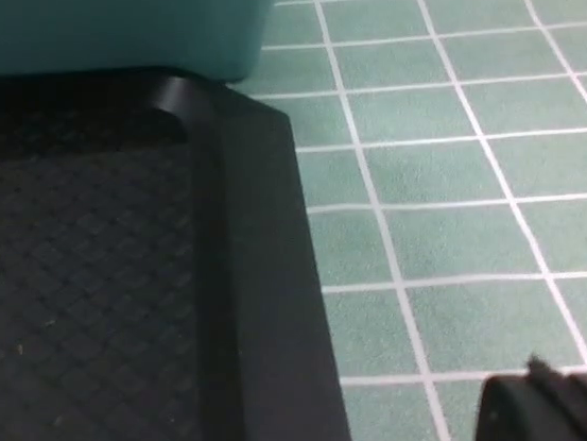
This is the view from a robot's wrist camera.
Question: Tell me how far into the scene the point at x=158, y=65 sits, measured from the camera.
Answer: 42.0 centimeters

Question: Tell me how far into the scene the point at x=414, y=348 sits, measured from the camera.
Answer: 32.1 centimeters

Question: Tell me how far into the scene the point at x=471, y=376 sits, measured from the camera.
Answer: 31.3 centimeters

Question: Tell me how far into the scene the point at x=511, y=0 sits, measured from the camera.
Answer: 49.4 centimeters

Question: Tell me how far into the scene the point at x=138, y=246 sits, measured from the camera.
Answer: 34.6 centimeters

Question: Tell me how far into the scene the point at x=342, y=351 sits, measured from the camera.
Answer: 32.0 centimeters

